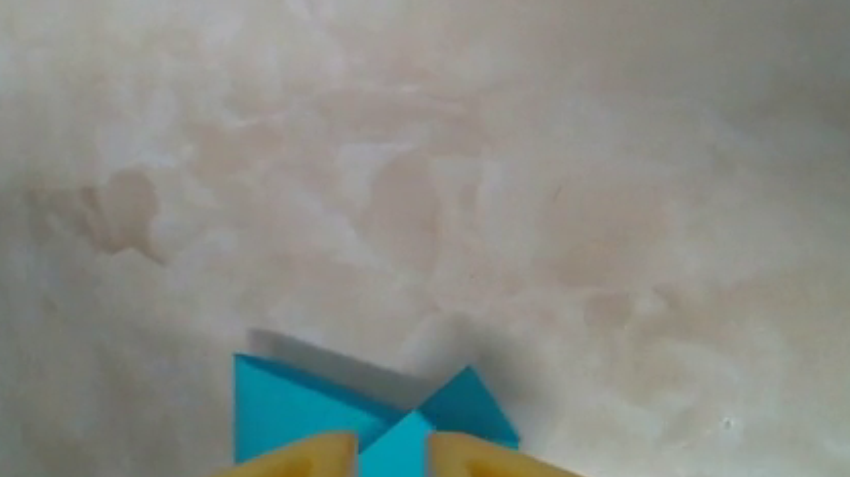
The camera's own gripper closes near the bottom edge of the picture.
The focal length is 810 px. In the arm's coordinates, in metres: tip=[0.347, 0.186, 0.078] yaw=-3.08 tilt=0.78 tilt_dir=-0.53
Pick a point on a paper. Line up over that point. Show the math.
Paper: at (285, 406)
Where the gripper would land: (629, 348)
Gap right in the image ≈ -0.082 m
Gap up in the image ≈ -0.026 m
Image right, in the arm's axes = (cos(yaw), sin(yaw)) = (cos(-3.08), sin(-3.08)) = (-0.998, -0.062)
Image up, in the arm's axes = (-sin(yaw), cos(yaw)) = (0.062, -0.998)
Move = gap right · image right + gap up · image up = -0.082 · (-0.998, -0.062) + (-0.026) · (0.062, -0.998) = (0.080, 0.031) m
Target = tip + move = (0.347, 0.186) + (0.080, 0.031) = (0.427, 0.217) m
Length of the move = √(0.080² + 0.031²) = 0.086 m
Lined up already (within 0.02 m)? 0.086 ≥ 0.02, so no
